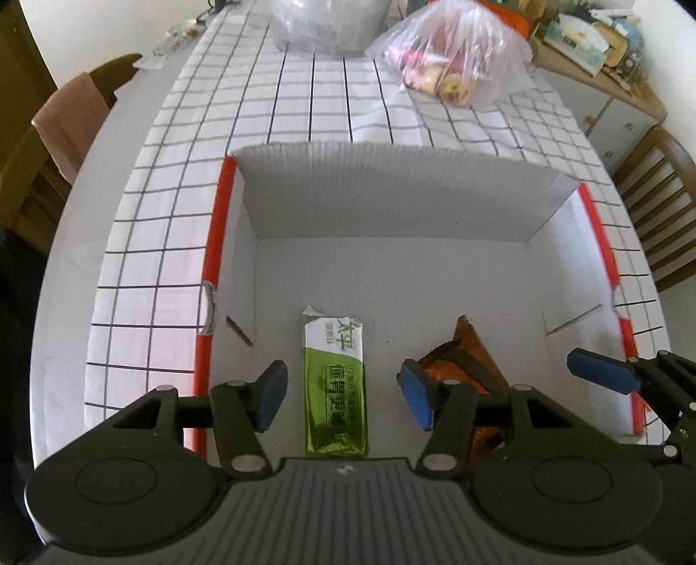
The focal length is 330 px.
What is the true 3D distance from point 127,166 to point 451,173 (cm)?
36.2 cm.

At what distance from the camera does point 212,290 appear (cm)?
15.8 cm.

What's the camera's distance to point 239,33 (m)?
0.432 m.

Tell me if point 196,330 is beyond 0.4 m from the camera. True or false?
False.

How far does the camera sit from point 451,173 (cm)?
21.5 cm.

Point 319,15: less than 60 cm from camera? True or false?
True.

